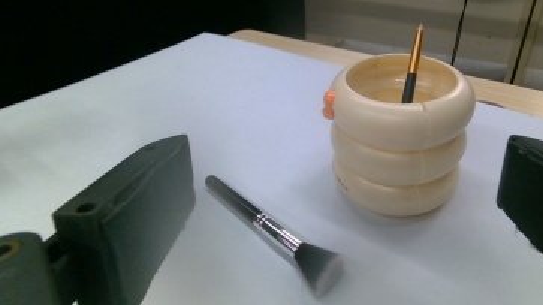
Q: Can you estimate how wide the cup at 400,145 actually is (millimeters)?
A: about 117 millimeters
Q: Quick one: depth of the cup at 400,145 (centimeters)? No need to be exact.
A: about 20 centimeters
